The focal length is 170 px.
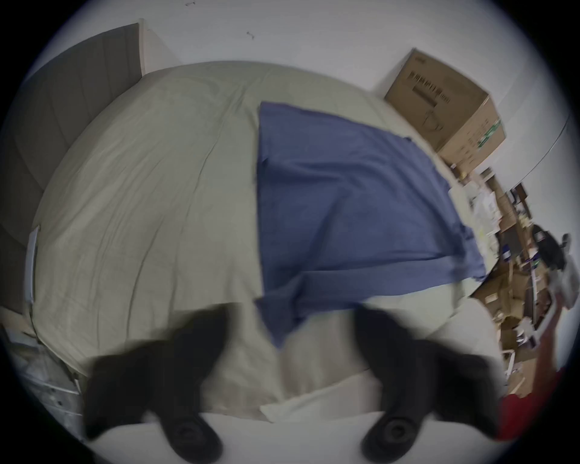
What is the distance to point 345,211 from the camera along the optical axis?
0.23 meters

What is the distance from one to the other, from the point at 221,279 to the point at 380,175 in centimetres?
31.3

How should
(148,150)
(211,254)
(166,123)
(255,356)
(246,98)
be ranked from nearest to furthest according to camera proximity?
1. (255,356)
2. (211,254)
3. (148,150)
4. (166,123)
5. (246,98)

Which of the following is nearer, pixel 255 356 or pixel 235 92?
pixel 255 356

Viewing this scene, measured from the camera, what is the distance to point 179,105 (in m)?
0.27

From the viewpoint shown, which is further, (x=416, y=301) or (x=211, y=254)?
(x=416, y=301)

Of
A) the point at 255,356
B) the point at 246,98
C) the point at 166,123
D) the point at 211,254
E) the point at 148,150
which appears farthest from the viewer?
the point at 246,98

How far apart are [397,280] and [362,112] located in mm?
553

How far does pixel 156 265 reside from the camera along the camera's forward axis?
0.475ft

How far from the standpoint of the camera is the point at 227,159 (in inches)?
8.95

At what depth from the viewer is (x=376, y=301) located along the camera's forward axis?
0.627 feet

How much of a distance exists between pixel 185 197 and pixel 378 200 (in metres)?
0.29

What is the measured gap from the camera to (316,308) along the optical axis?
0.17m

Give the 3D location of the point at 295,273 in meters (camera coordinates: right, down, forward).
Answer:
(0.006, 0.044, 0.181)

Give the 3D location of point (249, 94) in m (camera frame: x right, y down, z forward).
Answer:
(-0.105, -0.362, 0.345)

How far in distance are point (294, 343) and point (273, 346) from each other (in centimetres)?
2.1

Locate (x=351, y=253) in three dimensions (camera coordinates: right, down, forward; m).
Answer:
(0.076, 0.025, 0.205)

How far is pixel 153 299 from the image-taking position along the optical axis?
0.425 ft

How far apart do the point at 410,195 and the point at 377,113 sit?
0.47 m

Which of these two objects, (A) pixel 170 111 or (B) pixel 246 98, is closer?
(A) pixel 170 111

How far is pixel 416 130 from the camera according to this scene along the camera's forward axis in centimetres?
65.8

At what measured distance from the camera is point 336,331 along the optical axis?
0.16 meters

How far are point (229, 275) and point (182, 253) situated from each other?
56mm
